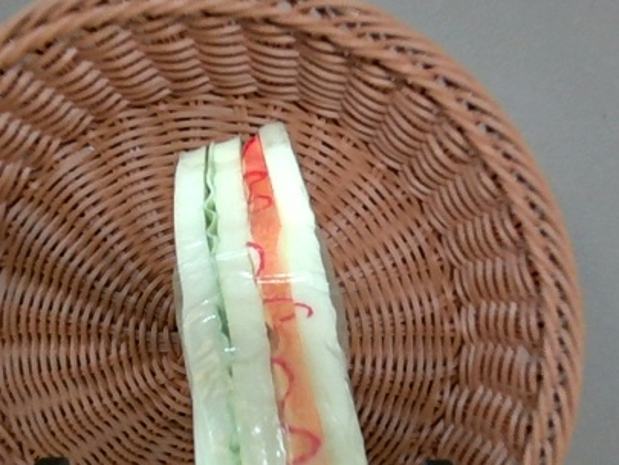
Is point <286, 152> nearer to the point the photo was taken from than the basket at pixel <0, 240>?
yes
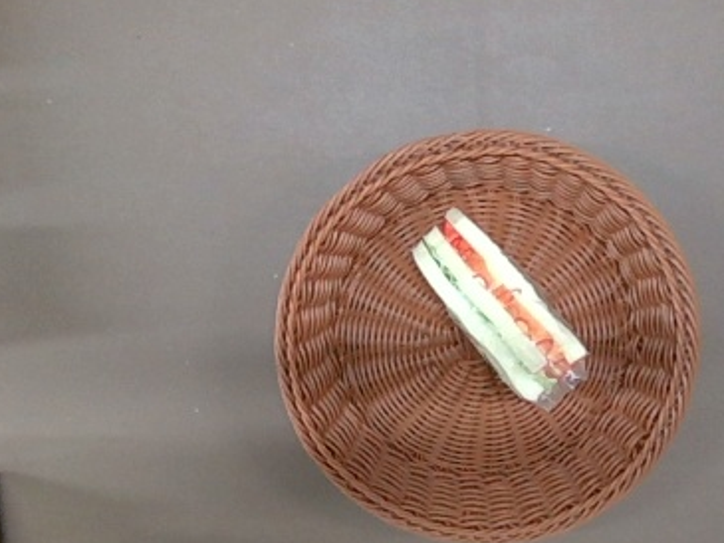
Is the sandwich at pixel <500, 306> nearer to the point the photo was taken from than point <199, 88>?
yes
